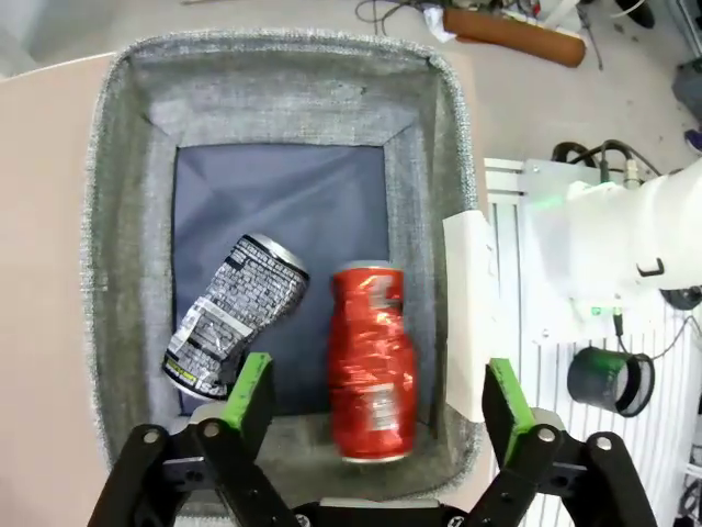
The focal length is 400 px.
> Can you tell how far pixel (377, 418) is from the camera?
23.2 centimeters.
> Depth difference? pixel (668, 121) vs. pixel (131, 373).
122.0 centimeters.
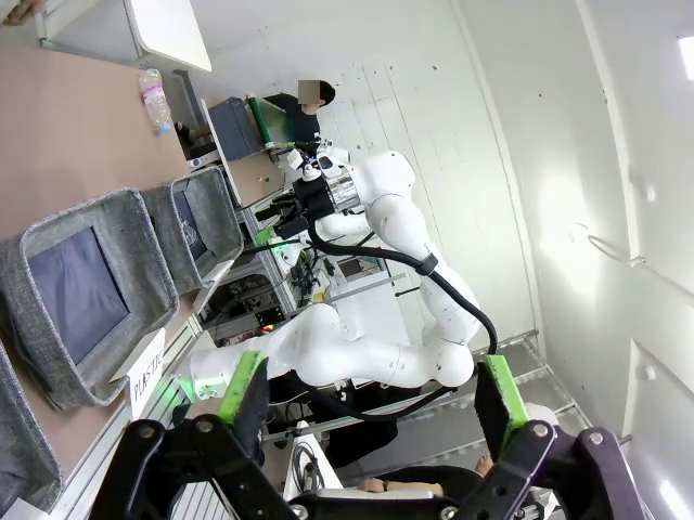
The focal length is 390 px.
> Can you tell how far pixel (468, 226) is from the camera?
380.9 centimeters.
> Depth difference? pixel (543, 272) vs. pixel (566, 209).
87.1 centimeters.
